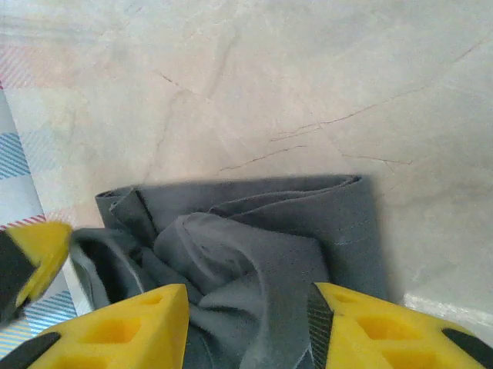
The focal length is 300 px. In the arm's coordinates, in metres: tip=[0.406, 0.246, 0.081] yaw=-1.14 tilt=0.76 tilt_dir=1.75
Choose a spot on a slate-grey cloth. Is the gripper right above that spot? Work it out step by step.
Slate-grey cloth: at (247, 244)
Going straight down, the gripper lands at: (335, 237)
Gap right in the picture ~ -0.032 m
Gap up in the picture ~ -0.005 m
Picture right, in the arm's axes = (cos(yaw), sin(yaw)) = (cos(-1.14), sin(-1.14)) = (0.418, -0.909)
Picture up, in the arm's axes = (-sin(yaw), cos(yaw)) = (0.909, 0.418)
Move = gap right * picture right + gap up * picture up = -0.032 * (0.418, -0.909) + (-0.005) * (0.909, 0.418) = (-0.018, 0.027) m
New position = tip + move = (0.406, 0.246) + (-0.018, 0.027) = (0.388, 0.273) m
Length of the move = sqrt((-0.018)**2 + 0.027**2) = 0.032 m
Lined up (within 0.02 m)? 0.032 >= 0.02, so no
